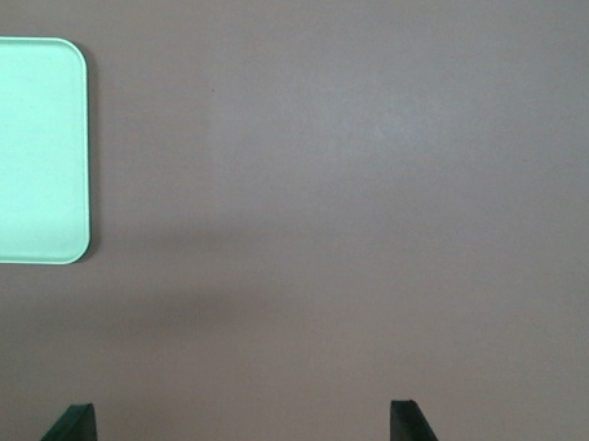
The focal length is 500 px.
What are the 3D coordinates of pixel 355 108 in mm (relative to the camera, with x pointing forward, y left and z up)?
(594, -72, 132)

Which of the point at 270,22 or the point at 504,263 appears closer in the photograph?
the point at 270,22

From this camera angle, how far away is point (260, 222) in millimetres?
604

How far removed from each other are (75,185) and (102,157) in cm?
4.6

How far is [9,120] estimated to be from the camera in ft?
1.899

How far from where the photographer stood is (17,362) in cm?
61.1

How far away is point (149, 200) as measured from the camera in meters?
0.597

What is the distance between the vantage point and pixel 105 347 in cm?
61.3

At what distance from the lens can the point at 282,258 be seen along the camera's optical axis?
60.9 centimetres

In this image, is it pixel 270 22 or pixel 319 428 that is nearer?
pixel 270 22

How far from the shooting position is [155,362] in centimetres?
61.7

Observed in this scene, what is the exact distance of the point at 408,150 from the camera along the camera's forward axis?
60.1 centimetres

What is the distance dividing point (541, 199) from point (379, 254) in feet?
0.680

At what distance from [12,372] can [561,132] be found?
73.7 cm

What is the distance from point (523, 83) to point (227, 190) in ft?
1.219

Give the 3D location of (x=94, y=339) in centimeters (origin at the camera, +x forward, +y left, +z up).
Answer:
(61.2, 24.9, -14.9)

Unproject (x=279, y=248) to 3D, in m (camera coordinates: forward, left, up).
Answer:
(0.608, 0.019, -0.034)

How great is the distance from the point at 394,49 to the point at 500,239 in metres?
0.261

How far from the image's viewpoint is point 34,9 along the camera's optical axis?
571 millimetres

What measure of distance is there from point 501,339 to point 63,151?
0.583m
